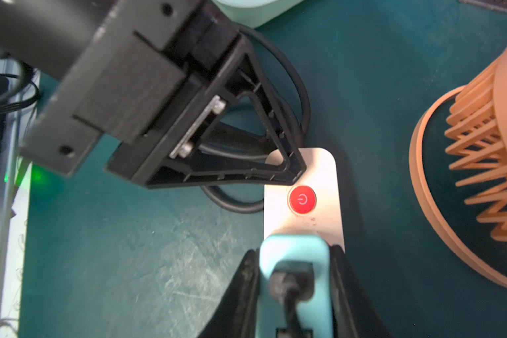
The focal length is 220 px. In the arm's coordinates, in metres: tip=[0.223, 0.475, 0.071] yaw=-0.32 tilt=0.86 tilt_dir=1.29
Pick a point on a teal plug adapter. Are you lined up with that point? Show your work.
Teal plug adapter: at (294, 244)
Spot straight below the gripper: (297, 267)
Gap right in the image ≈ -0.001 m
Gap up in the image ≈ 0.009 m
Image right, in the arm's axes = (cos(yaw), sin(yaw)) = (cos(-0.32), sin(-0.32)) = (0.949, -0.315)
Image up, in the arm's axes = (-sin(yaw), cos(yaw)) = (0.315, 0.949)
Move = gap right * image right + gap up * image up = -0.001 * (0.949, -0.315) + 0.009 * (0.315, 0.949) = (0.002, 0.009) m
New position = tip + move = (0.223, 0.475) + (0.002, 0.009) = (0.225, 0.484) m
Distance to move = sqrt(0.002^2 + 0.009^2) = 0.009 m
Lined up (within 0.02 m)? 0.009 < 0.02, so yes
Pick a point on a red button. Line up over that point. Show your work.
Red button: at (302, 199)
Spot straight below the gripper: (297, 267)
Gap right in the image ≈ 0.003 m
Gap up in the image ≈ 0.033 m
Image right, in the arm's axes = (cos(yaw), sin(yaw)) = (cos(-0.32), sin(-0.32)) = (0.949, -0.315)
Image up, in the arm's axes = (-sin(yaw), cos(yaw)) = (0.315, 0.949)
Move = gap right * image right + gap up * image up = 0.003 * (0.949, -0.315) + 0.033 * (0.315, 0.949) = (0.013, 0.030) m
New position = tip + move = (0.223, 0.475) + (0.013, 0.030) = (0.236, 0.505) m
Distance to move = sqrt(0.013^2 + 0.030^2) = 0.033 m
Lined up to begin with (within 0.02 m)? 0.033 >= 0.02, so no
